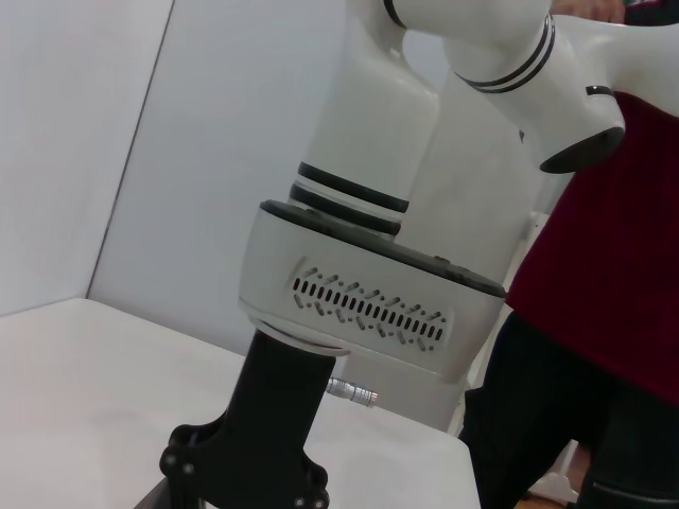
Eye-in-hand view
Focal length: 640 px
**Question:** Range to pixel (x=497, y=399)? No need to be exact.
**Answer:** 117 centimetres, roughly.

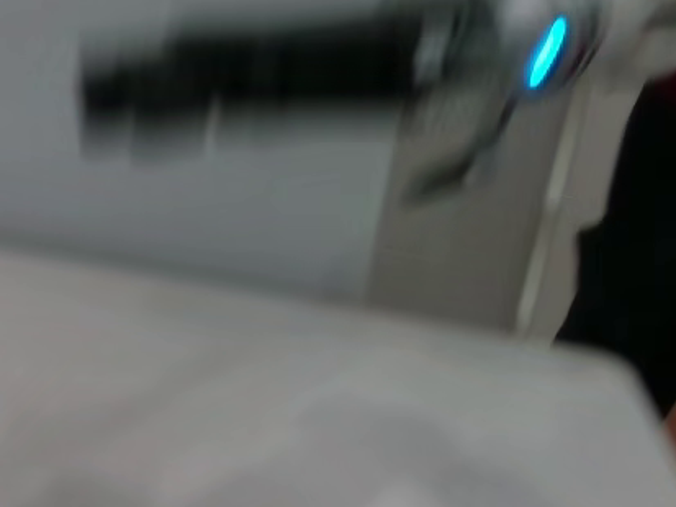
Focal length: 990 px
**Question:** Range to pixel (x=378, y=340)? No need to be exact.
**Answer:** 72 centimetres, roughly.

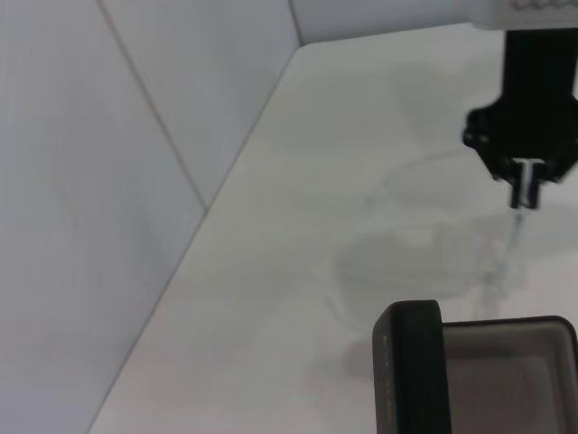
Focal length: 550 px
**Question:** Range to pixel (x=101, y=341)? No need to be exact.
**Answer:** 50 centimetres, roughly.

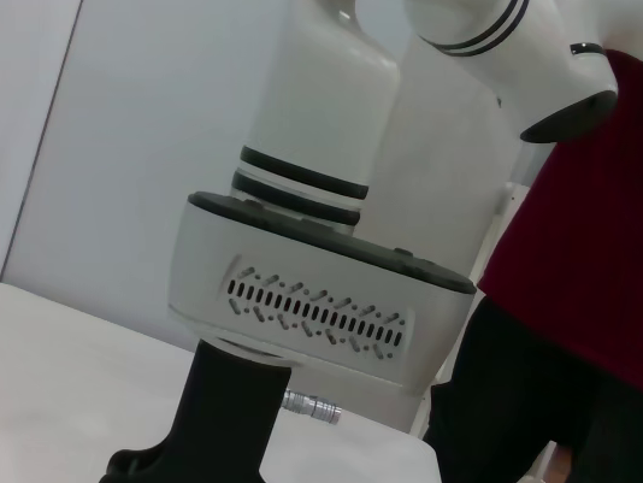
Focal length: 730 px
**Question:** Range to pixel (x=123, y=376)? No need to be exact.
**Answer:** 78 centimetres, roughly.

